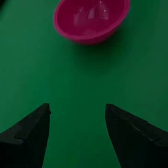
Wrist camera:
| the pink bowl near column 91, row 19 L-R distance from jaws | right 35 mm |
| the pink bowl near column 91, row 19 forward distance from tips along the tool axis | 208 mm |
